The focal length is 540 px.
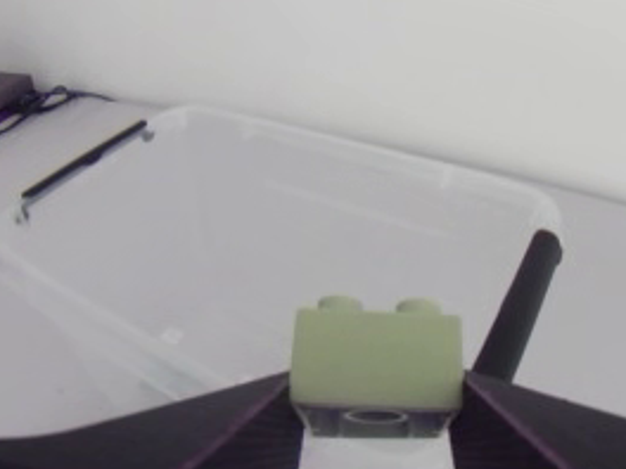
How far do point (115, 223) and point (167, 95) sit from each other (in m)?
0.526

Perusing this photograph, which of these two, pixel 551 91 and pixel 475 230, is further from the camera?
pixel 551 91

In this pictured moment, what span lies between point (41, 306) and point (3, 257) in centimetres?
4.1

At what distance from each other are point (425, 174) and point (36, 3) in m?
0.904

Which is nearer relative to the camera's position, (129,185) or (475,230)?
(475,230)

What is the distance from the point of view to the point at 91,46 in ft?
2.790

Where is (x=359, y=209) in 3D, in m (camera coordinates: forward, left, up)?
(0.343, -0.029, 0.016)

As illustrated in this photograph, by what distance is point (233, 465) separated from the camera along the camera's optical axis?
0.063 meters

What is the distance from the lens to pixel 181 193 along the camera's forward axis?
0.408 metres

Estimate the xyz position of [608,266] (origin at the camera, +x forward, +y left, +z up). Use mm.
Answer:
(476, -290, -32)

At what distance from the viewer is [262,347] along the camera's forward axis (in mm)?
429

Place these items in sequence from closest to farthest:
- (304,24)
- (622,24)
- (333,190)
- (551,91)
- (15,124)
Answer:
(333,190), (622,24), (551,91), (304,24), (15,124)

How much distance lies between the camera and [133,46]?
2.635 ft

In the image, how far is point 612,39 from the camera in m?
0.480

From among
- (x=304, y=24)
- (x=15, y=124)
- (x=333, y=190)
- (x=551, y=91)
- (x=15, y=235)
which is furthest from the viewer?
(x=15, y=124)

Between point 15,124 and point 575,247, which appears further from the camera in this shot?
point 15,124

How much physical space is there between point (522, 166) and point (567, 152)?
0.198 ft

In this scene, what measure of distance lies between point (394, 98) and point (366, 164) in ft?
1.167

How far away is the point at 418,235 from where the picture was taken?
0.327 meters

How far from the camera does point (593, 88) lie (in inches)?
20.52

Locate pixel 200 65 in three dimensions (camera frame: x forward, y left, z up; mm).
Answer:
(765, 172, 250)

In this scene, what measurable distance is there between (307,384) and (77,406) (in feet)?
1.210

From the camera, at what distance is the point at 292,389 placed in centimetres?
9.2
